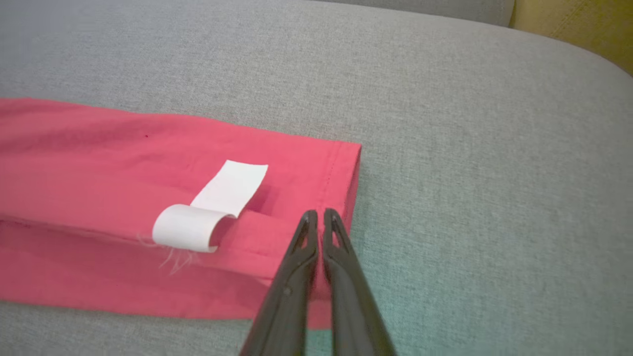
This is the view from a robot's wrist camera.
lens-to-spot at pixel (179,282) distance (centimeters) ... 13.8
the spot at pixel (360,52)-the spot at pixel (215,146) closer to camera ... spot at pixel (215,146)
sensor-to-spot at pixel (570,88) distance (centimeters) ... 20.3
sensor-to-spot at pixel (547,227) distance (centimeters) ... 15.5
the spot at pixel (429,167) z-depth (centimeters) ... 16.6
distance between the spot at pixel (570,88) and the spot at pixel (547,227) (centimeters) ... 14.5
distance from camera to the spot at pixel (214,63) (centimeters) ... 20.2
